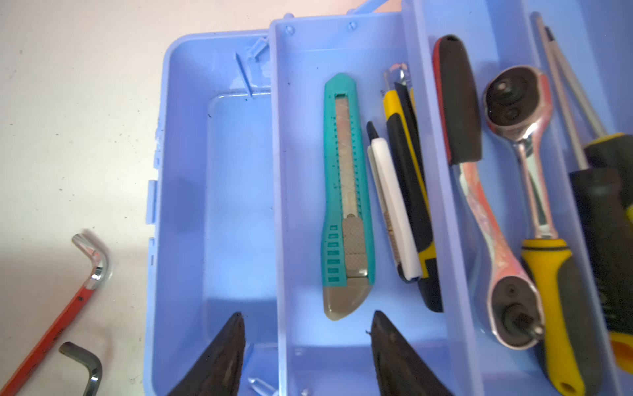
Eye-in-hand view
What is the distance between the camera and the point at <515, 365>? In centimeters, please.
10.8 centimeters

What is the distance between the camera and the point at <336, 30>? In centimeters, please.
16.5 centimeters

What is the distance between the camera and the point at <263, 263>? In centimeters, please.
22.5 centimeters

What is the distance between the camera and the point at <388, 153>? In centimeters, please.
14.5 centimeters

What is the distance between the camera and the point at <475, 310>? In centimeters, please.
10.5 centimeters

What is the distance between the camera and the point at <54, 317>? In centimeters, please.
22.8 centimeters

